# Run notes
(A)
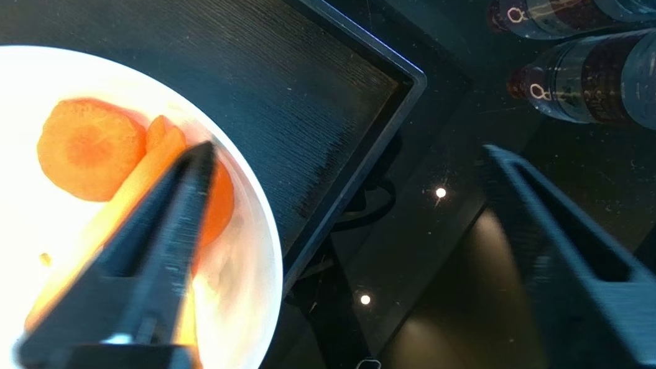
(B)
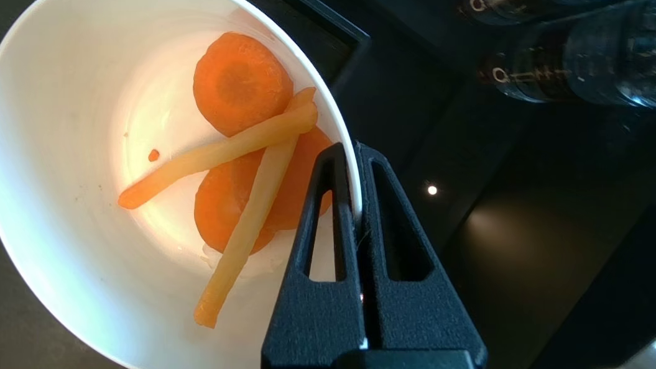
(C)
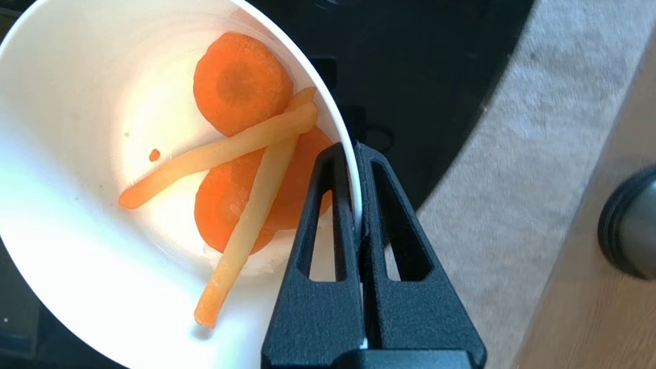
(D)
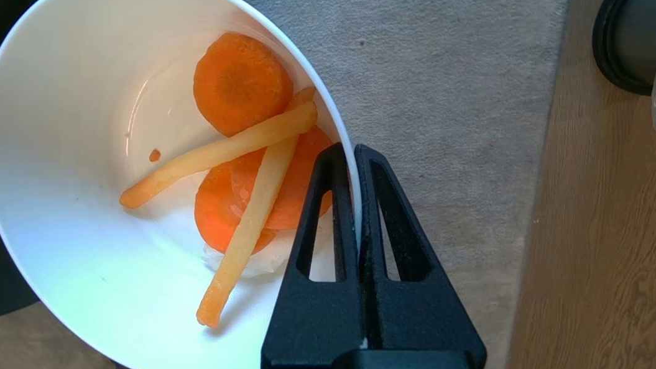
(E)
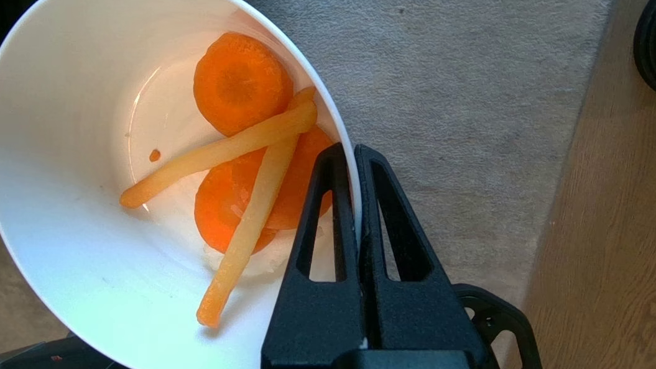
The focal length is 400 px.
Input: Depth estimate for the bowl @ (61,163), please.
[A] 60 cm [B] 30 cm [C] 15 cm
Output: [C] 15 cm
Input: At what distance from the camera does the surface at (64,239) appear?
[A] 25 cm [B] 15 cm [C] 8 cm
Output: [B] 15 cm
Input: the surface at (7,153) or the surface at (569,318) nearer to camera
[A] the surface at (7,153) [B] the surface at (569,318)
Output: [A] the surface at (7,153)
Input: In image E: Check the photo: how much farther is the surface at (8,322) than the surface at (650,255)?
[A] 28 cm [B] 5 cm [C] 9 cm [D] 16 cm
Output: [A] 28 cm
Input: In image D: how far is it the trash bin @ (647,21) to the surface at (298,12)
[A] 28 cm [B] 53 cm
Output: [B] 53 cm
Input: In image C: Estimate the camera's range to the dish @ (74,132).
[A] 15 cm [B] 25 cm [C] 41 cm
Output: [A] 15 cm
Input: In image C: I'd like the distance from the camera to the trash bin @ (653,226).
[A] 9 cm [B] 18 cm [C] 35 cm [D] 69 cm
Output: [D] 69 cm
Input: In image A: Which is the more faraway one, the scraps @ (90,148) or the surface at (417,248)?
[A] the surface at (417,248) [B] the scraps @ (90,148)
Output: [A] the surface at (417,248)
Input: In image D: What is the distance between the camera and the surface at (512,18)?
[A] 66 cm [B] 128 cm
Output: [A] 66 cm
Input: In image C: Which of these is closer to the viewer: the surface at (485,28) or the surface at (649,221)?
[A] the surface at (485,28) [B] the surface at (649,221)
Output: [A] the surface at (485,28)
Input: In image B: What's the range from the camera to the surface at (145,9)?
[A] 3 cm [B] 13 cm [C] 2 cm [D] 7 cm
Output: [B] 13 cm
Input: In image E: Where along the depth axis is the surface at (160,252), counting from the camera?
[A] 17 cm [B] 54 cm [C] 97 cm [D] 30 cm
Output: [A] 17 cm
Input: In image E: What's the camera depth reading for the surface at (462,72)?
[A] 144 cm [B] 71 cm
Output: [B] 71 cm
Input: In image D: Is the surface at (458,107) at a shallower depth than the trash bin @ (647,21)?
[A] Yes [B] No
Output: [B] No
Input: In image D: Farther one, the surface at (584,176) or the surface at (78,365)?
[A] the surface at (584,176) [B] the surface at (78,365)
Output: [B] the surface at (78,365)
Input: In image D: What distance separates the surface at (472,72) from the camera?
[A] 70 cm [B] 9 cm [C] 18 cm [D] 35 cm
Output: [A] 70 cm
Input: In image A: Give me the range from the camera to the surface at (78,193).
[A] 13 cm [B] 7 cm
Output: [A] 13 cm
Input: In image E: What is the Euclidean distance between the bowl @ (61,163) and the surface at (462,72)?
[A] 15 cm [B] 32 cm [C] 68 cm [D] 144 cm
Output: [C] 68 cm
